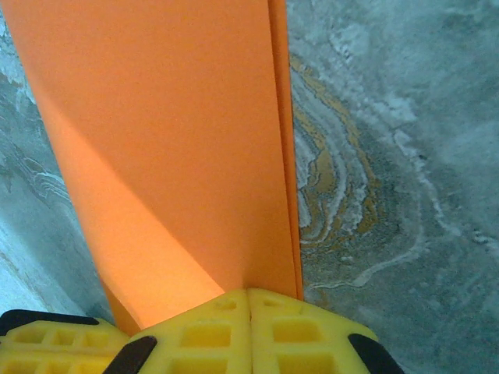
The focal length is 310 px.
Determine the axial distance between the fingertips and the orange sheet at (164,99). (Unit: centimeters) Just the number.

1.3

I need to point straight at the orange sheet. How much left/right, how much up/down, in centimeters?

left by 2.4, up by 5.9

